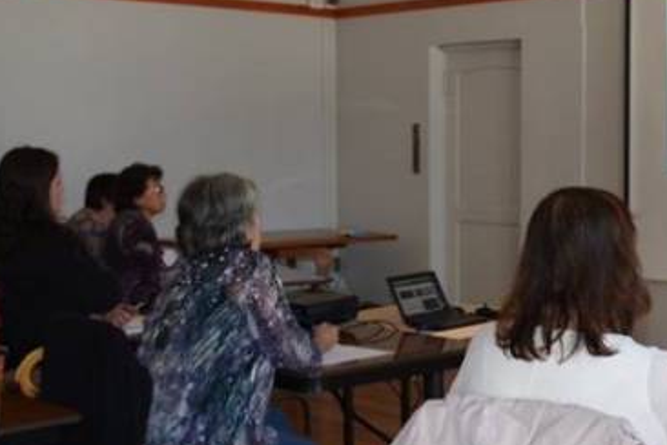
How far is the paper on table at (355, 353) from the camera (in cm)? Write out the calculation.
Opposite edges: (320, 363), (390, 351)
Real size: about 21.7 cm
Size in pixels = sqrt((390 - 320)^2 + (363 - 351)^2) = 71 px
Focal length: about 1190 px
Distance = focal length * real size / size in pixels = 1190 * 21.7 / 71 = 363.7 cm
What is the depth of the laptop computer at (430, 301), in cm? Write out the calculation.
Opposite edges: (386, 278), (485, 319)
Real size: about 38.9 cm
Size in pixels = sqrt((485 - 386)^2 + (319 - 278)^2) = 107 px
Distance = focal length * real size / size in pixels = 1190 * 38.9 / 107 = 432.6 cm
